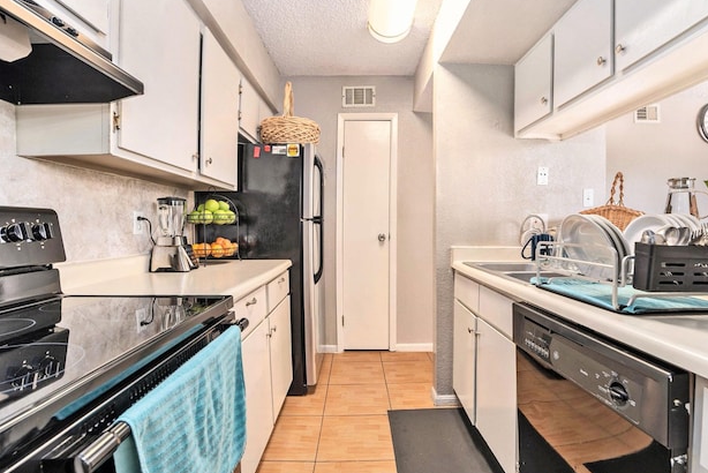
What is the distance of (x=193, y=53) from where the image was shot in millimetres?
1602

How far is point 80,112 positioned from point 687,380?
1643 millimetres

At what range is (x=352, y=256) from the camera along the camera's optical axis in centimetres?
319

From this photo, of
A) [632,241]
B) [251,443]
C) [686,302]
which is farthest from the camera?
[251,443]

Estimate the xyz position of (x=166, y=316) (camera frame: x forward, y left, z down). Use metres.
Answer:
(0.92, 0.48, 0.21)

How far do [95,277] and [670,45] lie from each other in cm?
209

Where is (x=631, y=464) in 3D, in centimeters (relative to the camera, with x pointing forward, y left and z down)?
(72, -57, 47)

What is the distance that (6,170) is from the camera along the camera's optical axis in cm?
109

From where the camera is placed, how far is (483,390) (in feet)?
5.28

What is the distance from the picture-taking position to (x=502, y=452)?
141 centimetres

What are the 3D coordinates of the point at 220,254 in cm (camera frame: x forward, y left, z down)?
(212, 79, 11)

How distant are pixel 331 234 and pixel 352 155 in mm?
730

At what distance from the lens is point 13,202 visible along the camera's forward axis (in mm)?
1102

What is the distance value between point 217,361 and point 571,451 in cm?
95

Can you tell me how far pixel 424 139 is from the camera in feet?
10.3

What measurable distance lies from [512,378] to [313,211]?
153 centimetres

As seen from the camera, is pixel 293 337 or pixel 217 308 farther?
pixel 293 337

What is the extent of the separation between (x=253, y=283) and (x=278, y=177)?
1.02 meters

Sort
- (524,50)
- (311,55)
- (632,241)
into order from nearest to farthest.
(632,241)
(524,50)
(311,55)

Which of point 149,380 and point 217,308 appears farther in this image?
point 217,308

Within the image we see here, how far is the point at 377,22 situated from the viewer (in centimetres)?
211

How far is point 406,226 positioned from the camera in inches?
125
